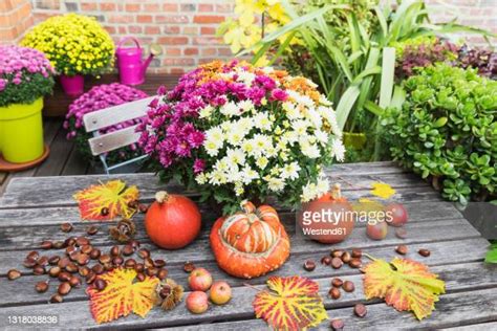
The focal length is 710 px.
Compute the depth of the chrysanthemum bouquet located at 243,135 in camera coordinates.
1.33 meters
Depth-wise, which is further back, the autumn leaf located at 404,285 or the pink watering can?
The pink watering can
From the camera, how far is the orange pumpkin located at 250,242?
1.30 meters
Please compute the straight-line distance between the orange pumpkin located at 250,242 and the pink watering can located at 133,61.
1.70 meters
